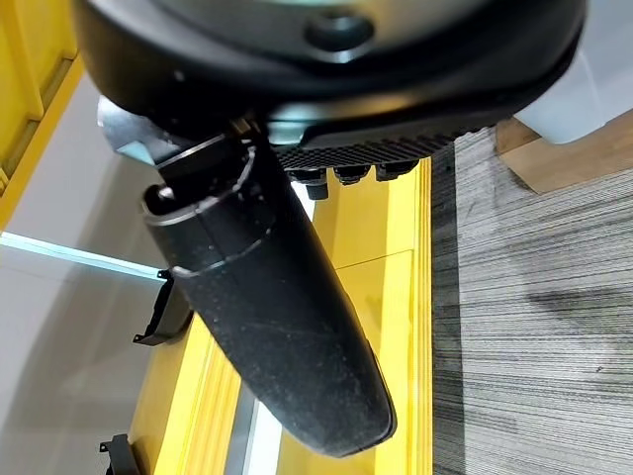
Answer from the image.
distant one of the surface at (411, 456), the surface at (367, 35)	the surface at (411, 456)
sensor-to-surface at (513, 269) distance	0.636 meters
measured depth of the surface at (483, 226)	0.720 meters
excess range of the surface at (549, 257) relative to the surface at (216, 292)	0.523 meters
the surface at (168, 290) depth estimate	0.593 meters
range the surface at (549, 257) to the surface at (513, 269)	0.067 meters
